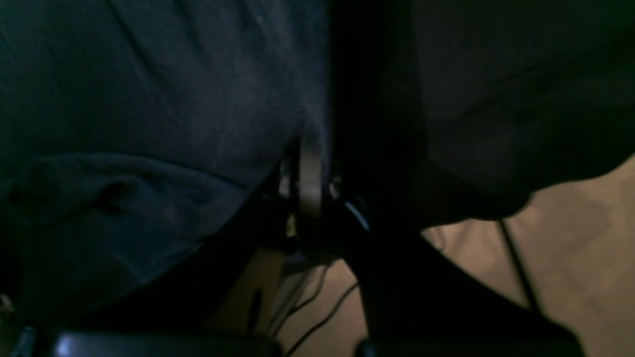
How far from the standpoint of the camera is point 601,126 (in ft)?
0.333

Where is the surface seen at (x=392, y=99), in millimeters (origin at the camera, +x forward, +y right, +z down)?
(121, 33, -35)

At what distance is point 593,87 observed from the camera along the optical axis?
99mm

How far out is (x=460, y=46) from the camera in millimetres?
111

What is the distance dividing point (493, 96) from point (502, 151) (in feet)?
0.078

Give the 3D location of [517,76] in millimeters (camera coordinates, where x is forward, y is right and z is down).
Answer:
(107, 79, -40)

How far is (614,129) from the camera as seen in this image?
0.330 ft

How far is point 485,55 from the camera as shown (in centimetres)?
10.8

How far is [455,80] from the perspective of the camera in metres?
0.116

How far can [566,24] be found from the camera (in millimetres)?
96

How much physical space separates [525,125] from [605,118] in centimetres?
2.5

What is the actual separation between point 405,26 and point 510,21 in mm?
38

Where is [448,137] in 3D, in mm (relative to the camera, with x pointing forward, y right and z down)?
(124, 60, -19)

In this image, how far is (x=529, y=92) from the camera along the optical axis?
4.22 inches

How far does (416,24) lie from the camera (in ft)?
0.373

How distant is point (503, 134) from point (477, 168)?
1.7 centimetres

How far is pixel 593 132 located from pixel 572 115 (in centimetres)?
1.0
